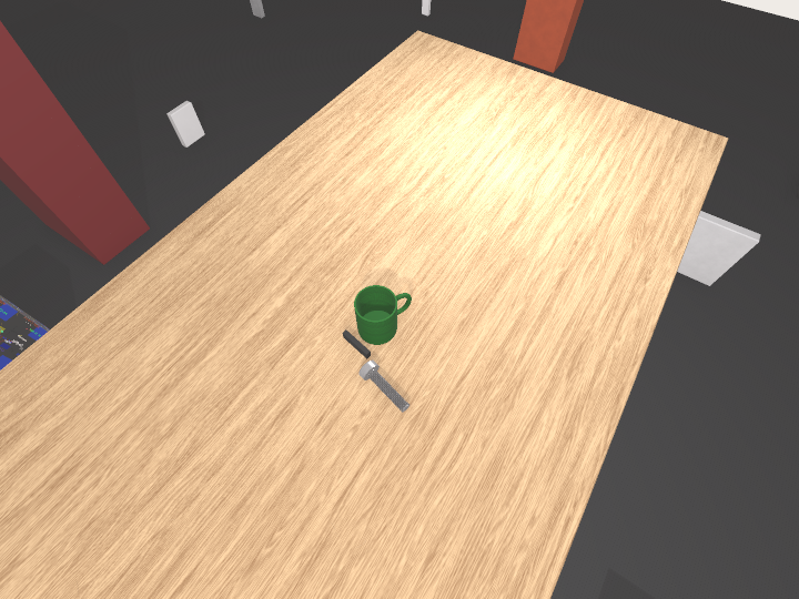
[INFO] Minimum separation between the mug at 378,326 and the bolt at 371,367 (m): 0.043m
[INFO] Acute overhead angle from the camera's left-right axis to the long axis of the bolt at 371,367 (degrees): 47 deg
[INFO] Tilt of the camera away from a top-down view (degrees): 32 deg
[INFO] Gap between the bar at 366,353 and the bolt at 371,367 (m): 0.017m
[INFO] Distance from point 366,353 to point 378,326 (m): 0.066m
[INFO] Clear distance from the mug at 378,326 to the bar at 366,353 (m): 0.014m
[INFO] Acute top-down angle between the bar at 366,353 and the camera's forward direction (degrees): 48 deg
